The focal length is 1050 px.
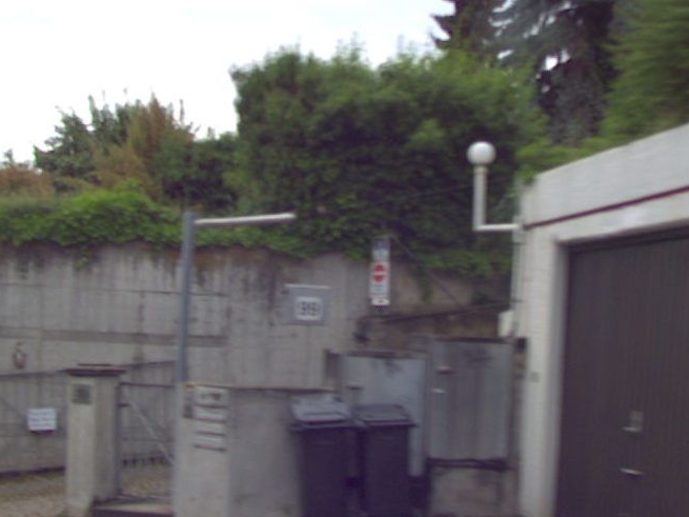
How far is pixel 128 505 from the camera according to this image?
8.97 m

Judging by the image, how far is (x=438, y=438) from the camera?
8.78 metres

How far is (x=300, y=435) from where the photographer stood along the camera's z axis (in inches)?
323

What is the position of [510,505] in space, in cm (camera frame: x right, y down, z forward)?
(142, 205, 893)

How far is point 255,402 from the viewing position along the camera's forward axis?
8.44 m

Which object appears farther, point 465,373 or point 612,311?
point 465,373

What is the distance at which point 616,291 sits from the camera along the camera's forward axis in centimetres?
797

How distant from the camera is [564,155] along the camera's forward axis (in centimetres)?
919

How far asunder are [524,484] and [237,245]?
17.2 feet

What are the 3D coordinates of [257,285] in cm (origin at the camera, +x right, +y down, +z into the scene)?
(-108, 33, 1288)

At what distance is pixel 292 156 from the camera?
13.0 meters

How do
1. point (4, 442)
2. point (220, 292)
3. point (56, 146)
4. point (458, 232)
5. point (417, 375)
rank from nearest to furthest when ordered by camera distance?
point (417, 375), point (4, 442), point (220, 292), point (458, 232), point (56, 146)

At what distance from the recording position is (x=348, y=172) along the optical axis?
13046 millimetres

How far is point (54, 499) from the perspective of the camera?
10.3 m

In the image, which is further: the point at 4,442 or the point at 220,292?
the point at 220,292

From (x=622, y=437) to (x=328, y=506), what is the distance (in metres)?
2.25

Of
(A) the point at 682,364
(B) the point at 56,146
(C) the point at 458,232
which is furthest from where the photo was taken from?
(B) the point at 56,146

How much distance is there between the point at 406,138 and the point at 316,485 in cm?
599

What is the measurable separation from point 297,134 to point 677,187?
658cm

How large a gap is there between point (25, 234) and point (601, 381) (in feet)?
23.0

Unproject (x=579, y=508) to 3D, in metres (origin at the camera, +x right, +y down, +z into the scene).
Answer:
(1.84, 1.90, 8.26)

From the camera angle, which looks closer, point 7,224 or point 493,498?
point 493,498

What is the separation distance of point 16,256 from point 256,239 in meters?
2.88
